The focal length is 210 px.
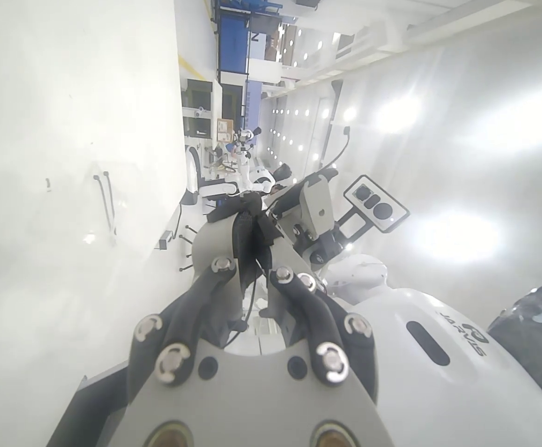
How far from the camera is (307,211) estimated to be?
15.2 cm

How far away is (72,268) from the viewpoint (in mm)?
201

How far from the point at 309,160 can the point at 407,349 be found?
21.591 ft

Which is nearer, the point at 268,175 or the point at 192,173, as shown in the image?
the point at 192,173

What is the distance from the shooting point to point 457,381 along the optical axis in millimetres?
302

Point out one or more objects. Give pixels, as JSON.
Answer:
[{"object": "thin black strand", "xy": [253, 290]}]

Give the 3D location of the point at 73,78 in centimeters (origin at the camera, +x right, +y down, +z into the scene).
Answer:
(-19.6, -14.4, 19.0)

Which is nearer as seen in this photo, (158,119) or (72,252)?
(72,252)

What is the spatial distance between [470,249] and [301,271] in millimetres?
4458

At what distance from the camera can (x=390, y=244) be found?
4.439 meters

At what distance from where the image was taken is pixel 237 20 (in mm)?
4167

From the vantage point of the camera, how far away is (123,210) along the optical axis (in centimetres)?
29.1

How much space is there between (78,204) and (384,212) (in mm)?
325

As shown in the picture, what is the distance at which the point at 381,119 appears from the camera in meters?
4.656

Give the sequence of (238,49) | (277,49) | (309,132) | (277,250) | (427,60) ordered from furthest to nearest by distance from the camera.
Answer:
(309,132) > (277,49) > (238,49) > (427,60) > (277,250)

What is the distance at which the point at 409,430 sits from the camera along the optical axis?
29.0 cm

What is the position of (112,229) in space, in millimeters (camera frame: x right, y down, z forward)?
(-215, 7, 266)

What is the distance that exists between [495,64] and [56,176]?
5.147 meters
